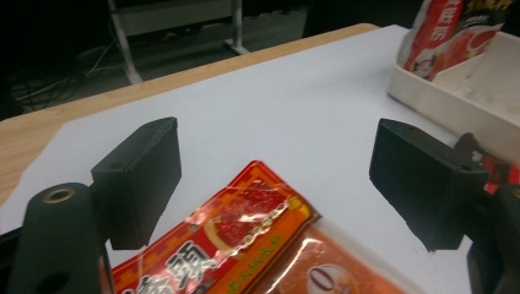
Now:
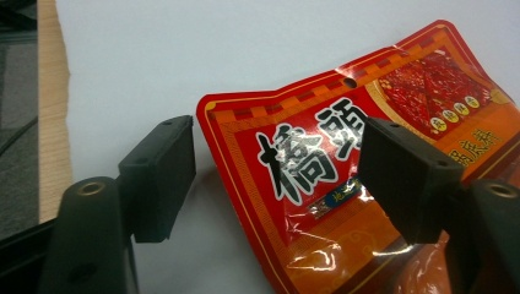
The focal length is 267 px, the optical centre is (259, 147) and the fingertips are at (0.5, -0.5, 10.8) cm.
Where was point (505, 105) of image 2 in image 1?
[295, 210]
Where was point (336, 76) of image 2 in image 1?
[184, 225]
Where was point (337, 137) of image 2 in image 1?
[179, 273]
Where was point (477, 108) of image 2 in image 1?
[277, 217]
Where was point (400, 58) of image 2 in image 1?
[229, 195]
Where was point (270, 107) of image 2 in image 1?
[136, 267]
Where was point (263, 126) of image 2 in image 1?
[129, 284]
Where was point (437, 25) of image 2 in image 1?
[252, 164]
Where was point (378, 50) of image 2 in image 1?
[215, 194]
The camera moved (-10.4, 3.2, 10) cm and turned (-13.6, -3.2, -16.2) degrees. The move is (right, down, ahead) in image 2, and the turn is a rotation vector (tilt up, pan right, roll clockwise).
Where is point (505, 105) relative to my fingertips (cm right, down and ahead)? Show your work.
Match in image 1: (295, 210)
Lens distortion: small
With the camera's turn undone = (295, 210) rotated by (13.6, 3.2, 16.2) degrees = (299, 156)
Shift in x = 299 - 505 = -206 px
Pixels from centre = 299 - 259 = 40 px
Depth = (focal length · move right - pixels from centre · move ahead) / shift = (267 · (-10.4) - 40 · 10) / (-206) = (-2776.8 - 400) / (-206) = -3176.8 / (-206) = 15.4 cm
Right of the camera = (x - centre x) · depth / focal length = (505 - 259) · 15.4 / 267 = 14.2 cm
Down from the camera = (y - centre y) · depth / focal length = (105 - 147) · 15.4 / 267 = -2.4 cm
From the fingertips = (right, down, depth) - fingertips = (14.2, -2.4, 15.4) - (0.5, -0.5, 10.8) = (13.7, -1.9, 4.6) cm
Between the fingers? no
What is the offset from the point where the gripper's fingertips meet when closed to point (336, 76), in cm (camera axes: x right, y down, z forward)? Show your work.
Match in image 1: (184, 225)
Lens distortion: small
With the camera's turn undone = (184, 225) rotated by (13.6, 3.2, 16.2) degrees = (193, 139)
Shift in x = 193 - 336 = -143 px
Pixels from centre = 193 - 259 = -66 px
Depth = (focal length · move right - pixels from centre · move ahead) / shift = (267 · (-10.4) - (-66) · 10) / (-143) = (-2776.8 - (-660)) / (-143) = -2116.8 / (-143) = 14.8 cm
Right of the camera = (x - centre x) · depth / focal length = (336 - 259) · 14.8 / 267 = 4.3 cm
Down from the camera = (y - centre y) · depth / focal length = (76 - 147) · 14.8 / 267 = -3.9 cm
From the fingertips = (right, down, depth) - fingertips = (4.3, -3.9, 14.8) - (0.5, -0.5, 10.8) = (3.8, -3.4, 4.0) cm
Between the fingers? no
